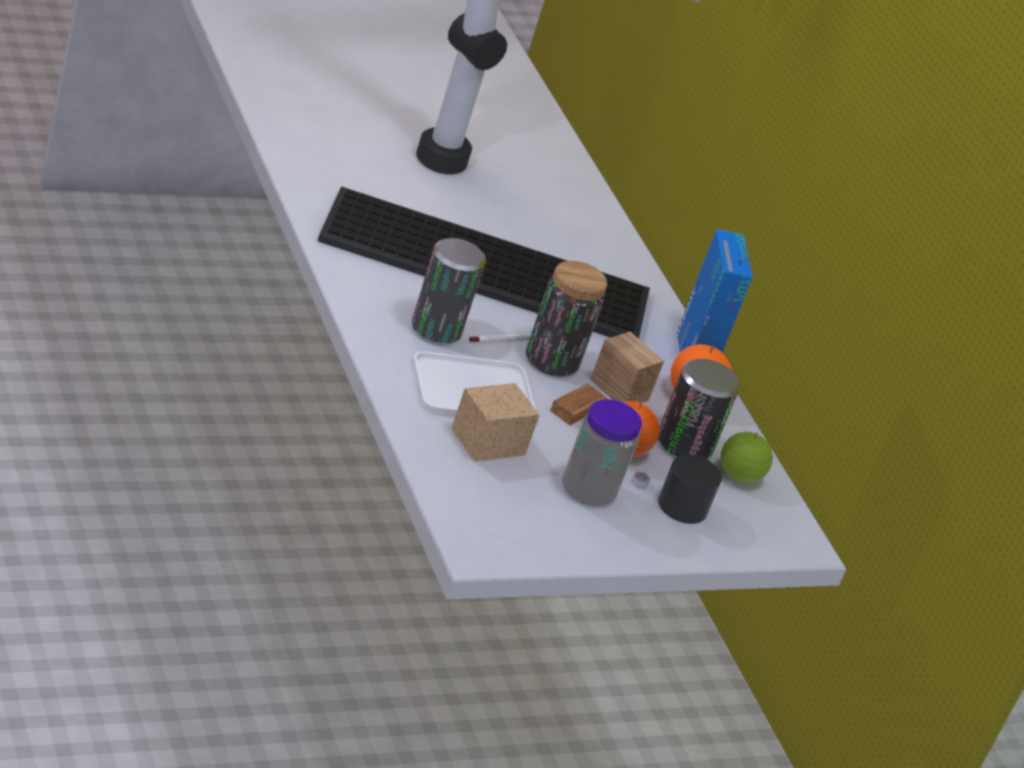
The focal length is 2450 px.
Prompt: Give the 3D distance separating the surface at 340,241 and the keyboard at 503,270.
Options: 0.22 meters | 0.11 meters
Response: 0.22 meters

Prompt: What's the distance to the keyboard at 503,270 from the camera position?
Options: 1.55 meters | 6.64 meters | 3.20 meters
Response: 3.20 meters

Prompt: From where this photo was taken, how far away is the surface at 728,543?
Options: 1.41 meters | 2.90 meters | 0.68 meters
Response: 2.90 meters

Prompt: Work out how far the block at 575,404 is from the camera's viewpoint.
Options: 1.50 meters | 3.01 meters | 12.07 meters | 6.03 meters
Response: 3.01 meters

Prompt: Kindly provide the distance between the block at 575,404 and the surface at 369,207.
Options: 0.44 meters | 0.79 meters
Response: 0.44 meters

